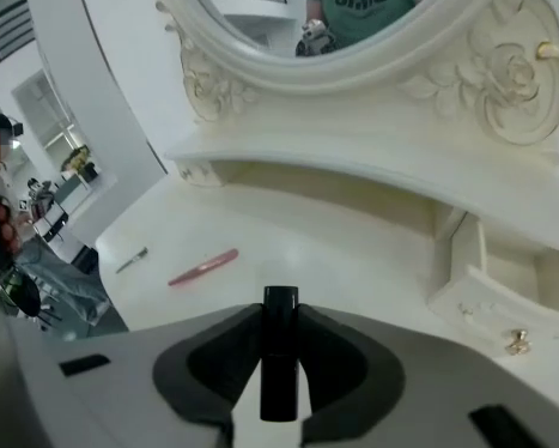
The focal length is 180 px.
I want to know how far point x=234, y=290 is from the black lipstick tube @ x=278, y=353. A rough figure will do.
5 inches.
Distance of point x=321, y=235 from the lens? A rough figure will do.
9 inches.
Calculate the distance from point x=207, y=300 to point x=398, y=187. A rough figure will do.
9 inches.
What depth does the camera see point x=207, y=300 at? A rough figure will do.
8 inches.
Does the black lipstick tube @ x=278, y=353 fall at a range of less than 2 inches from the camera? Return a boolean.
False
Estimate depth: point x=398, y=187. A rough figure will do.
6 inches.
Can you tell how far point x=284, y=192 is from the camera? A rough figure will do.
12 inches.
